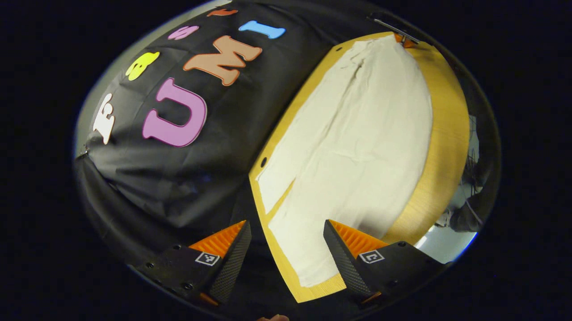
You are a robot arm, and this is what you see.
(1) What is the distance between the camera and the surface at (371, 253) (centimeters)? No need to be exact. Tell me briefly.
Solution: I'd say 6 cm.
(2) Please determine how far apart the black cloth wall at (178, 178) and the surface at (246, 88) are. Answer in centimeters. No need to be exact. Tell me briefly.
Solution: Around 55 cm, point to point.
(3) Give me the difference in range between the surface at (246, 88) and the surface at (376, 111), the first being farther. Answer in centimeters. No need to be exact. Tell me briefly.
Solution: 32 cm behind.
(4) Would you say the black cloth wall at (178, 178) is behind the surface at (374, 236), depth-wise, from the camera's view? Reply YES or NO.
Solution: YES
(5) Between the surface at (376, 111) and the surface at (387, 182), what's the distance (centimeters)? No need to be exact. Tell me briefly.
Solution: They're about 16 cm apart.
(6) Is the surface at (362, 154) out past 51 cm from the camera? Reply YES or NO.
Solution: NO
